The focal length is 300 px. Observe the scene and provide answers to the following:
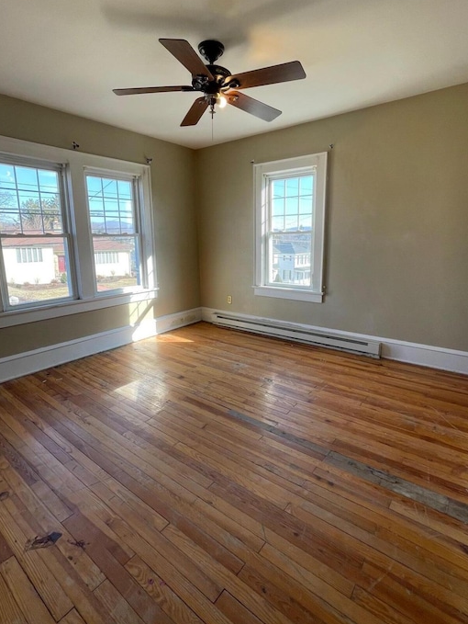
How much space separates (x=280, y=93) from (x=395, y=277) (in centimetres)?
227

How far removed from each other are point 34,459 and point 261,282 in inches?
128

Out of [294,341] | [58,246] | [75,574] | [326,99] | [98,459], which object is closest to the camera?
[75,574]

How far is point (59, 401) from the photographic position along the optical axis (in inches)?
112

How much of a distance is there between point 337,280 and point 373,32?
2.38 metres

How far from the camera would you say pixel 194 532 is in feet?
5.13

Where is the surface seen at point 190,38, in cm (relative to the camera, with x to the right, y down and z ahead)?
(-31, -195, 203)

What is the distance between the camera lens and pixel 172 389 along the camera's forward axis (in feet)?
9.79

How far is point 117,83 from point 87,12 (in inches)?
34.3

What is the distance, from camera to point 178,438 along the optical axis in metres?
2.26

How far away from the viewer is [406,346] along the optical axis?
11.1ft

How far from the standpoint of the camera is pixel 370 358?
356 cm

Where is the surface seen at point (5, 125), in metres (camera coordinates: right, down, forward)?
(-2.24, -1.85, 2.90)

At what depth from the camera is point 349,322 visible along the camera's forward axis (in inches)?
148

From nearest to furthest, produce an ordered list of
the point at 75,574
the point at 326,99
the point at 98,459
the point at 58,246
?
the point at 75,574, the point at 98,459, the point at 326,99, the point at 58,246

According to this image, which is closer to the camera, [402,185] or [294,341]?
[402,185]

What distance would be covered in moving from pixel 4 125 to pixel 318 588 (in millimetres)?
4253

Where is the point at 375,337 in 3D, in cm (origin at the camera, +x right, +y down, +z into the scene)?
(169, 29, 358)

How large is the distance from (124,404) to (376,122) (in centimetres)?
384

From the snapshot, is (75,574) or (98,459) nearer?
(75,574)

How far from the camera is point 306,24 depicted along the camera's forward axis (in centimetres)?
188

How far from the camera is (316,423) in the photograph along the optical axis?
2403 millimetres

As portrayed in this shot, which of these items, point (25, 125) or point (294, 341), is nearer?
point (25, 125)
